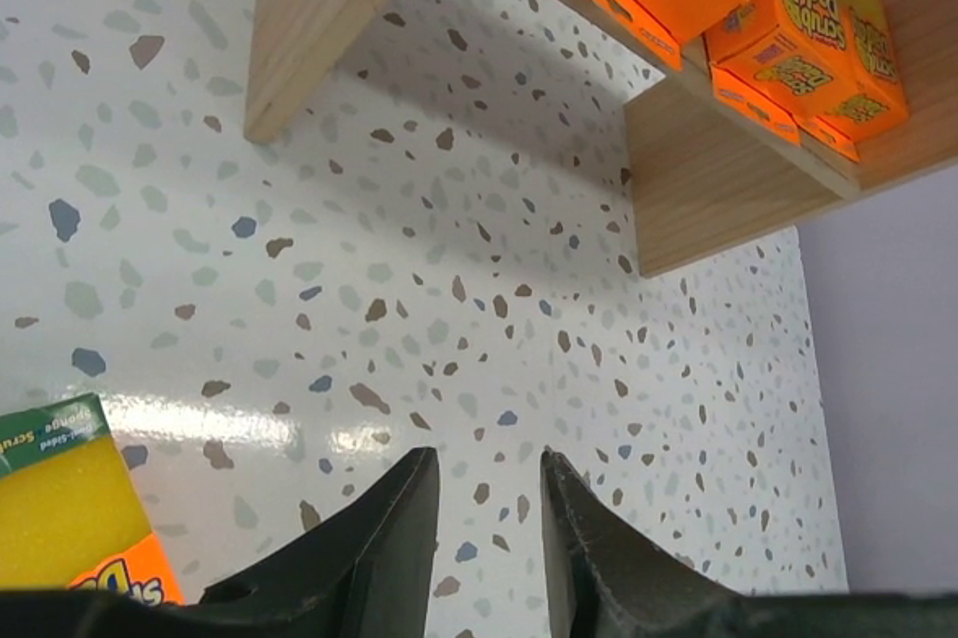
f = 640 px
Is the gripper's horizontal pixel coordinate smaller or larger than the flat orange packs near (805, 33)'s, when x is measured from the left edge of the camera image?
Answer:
smaller
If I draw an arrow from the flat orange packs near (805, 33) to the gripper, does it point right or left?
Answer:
left
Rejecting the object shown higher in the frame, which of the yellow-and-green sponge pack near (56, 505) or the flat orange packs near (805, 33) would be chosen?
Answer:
the yellow-and-green sponge pack
